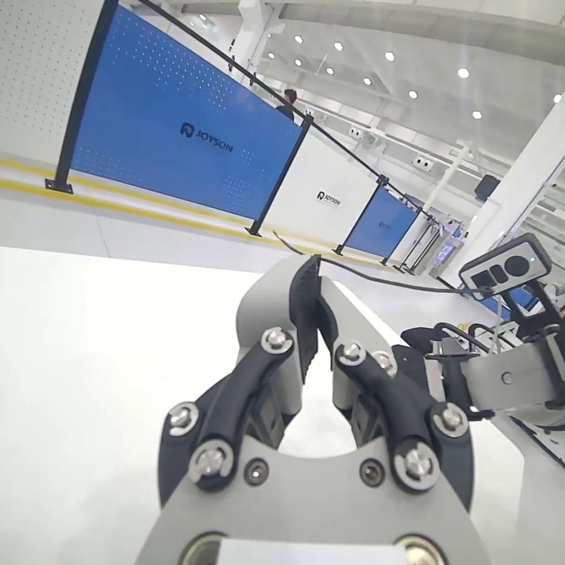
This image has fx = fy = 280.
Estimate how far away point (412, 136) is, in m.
5.343
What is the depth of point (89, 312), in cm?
29.8
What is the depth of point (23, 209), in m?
1.307
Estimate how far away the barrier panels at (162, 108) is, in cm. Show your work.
True size ≈ 145.1 cm
Edge pixels: (91, 86), (291, 150)
Size in pixels = √((291 − 91)² + (150 − 86)²) = 210 px
Distance from the camera = focal length × true size ÷ size in pixels = 280 × 145.1 ÷ 210 = 193.5 cm
